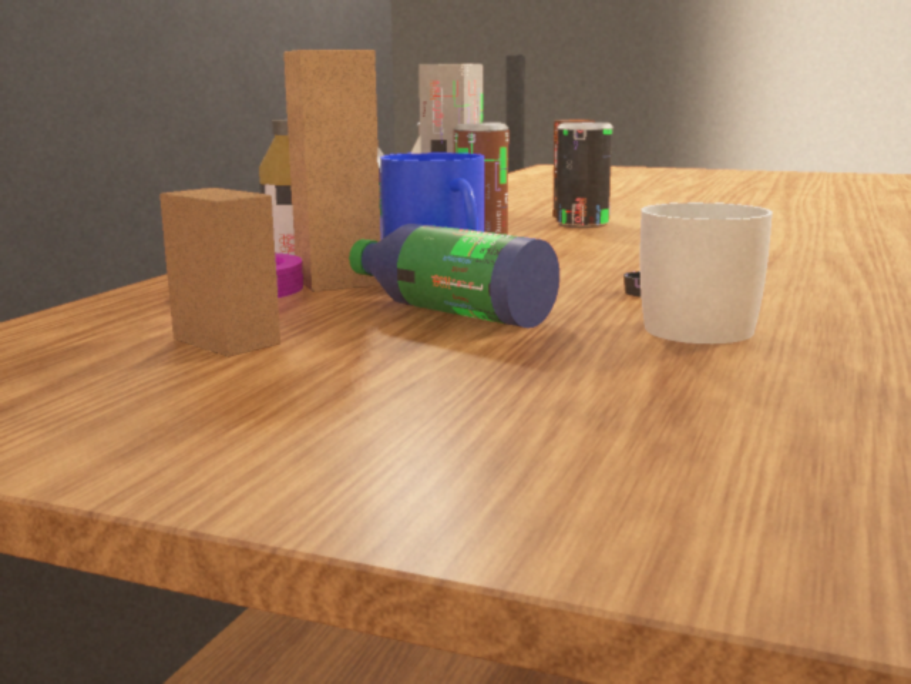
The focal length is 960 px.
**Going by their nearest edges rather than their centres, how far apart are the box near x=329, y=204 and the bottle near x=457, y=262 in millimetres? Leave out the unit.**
21

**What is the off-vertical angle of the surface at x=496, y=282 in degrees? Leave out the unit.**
8

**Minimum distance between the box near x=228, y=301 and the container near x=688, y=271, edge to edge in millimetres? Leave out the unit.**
254

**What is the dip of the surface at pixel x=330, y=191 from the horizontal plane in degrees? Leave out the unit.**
90

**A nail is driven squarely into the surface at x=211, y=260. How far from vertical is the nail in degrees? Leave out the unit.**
90

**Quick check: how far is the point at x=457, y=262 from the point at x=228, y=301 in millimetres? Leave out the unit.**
169

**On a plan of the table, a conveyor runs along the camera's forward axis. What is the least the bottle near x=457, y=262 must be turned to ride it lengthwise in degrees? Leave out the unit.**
49

